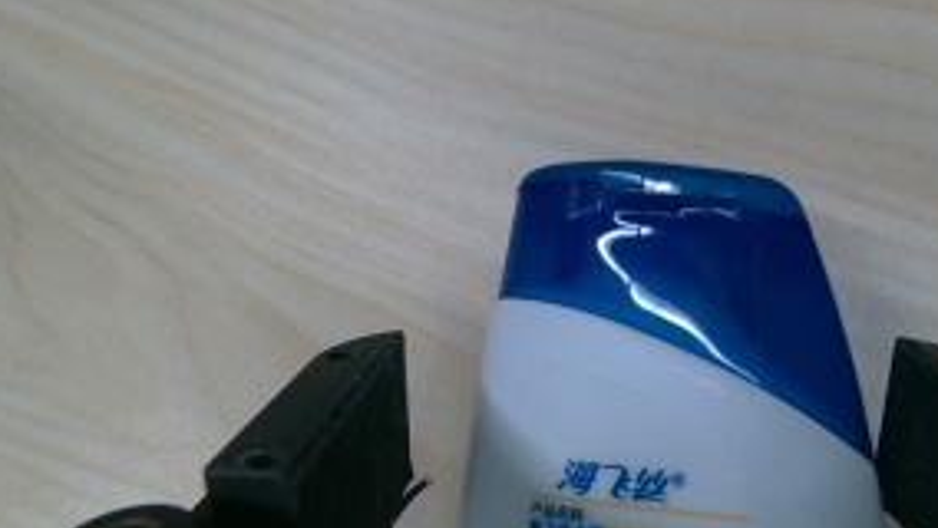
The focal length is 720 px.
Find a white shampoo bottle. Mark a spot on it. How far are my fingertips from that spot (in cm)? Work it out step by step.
Where the fingertips would meet: at (630, 368), depth ≈ 11.2 cm
White shampoo bottle: at (668, 427), depth ≈ 8.4 cm
Forward = object depth − fingertip depth = 8.4 − 11.2 = -2.8 cm
Right of the fingertips ≈ 0.2 cm
Down from the fingertips ≈ 0.5 cm
Straight-line distance = √(forward² + right² + down²) = √((-2.8)² + 0.2² + 0.5²) = 2.9 cm
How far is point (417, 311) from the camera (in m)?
0.127
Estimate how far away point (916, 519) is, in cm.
8.6
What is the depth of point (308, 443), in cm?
6.9
